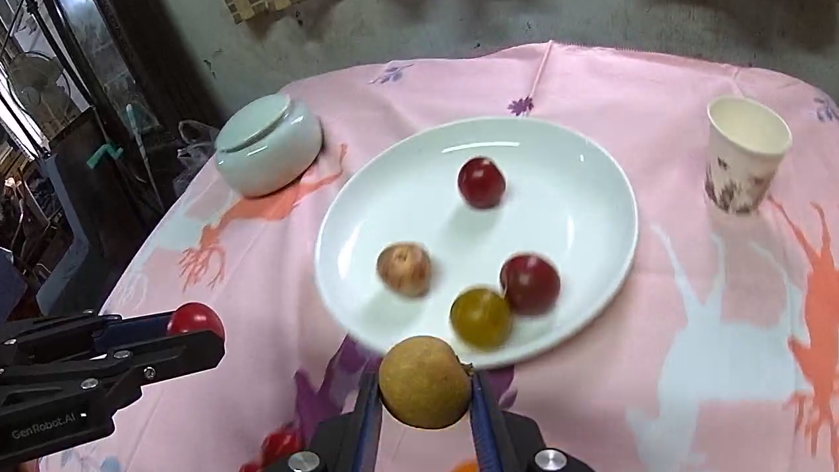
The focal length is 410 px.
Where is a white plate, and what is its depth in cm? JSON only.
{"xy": [567, 207], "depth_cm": 31.5}
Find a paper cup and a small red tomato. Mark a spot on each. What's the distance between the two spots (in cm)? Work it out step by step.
Paper cup: pixel (750, 138), depth ≈ 23.2 cm
Small red tomato: pixel (483, 186), depth ≈ 31.9 cm
Difference across the image ≈ 21.6 cm
Depth difference = 31.9 − 23.2 = 8.7 cm
Total distance = √(difference across the image² + depth difference²) = √(21.6² + 8.7²) = 23.3 cm
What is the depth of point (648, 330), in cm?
24.2
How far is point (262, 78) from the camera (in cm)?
117.5
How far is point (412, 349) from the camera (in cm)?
12.0
